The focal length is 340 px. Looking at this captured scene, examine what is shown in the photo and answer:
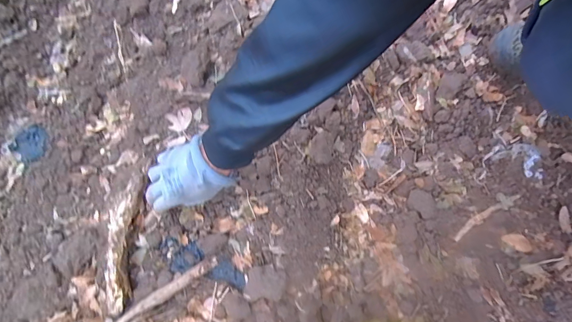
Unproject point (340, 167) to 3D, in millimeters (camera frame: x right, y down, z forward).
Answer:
(90, 12, 567)

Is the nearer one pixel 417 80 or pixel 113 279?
pixel 113 279

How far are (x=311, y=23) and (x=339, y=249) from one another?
0.392 meters

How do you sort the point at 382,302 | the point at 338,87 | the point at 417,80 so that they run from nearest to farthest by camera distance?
the point at 338,87, the point at 382,302, the point at 417,80

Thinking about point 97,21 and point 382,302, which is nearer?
point 382,302

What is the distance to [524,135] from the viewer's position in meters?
0.548

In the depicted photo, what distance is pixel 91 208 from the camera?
1.836 feet

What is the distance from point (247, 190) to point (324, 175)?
0.125m

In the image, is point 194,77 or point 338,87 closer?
point 338,87

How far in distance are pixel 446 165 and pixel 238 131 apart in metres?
0.373

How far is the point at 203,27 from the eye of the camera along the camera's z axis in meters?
0.580

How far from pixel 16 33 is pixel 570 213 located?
0.973 m

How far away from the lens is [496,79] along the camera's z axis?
57.6cm

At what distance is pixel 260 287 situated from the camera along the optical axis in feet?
1.720

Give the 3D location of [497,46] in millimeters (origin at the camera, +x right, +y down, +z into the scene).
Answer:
(329, -179, 537)

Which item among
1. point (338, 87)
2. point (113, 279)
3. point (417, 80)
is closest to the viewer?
point (338, 87)

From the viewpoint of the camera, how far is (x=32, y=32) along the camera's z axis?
2.108ft

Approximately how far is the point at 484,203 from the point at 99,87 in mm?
671

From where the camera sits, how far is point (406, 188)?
563 millimetres

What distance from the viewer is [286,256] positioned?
0.535 m

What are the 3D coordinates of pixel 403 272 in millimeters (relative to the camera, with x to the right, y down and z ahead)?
(189, 180, 550)

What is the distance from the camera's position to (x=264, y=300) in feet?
1.706

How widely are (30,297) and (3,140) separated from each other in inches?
11.38
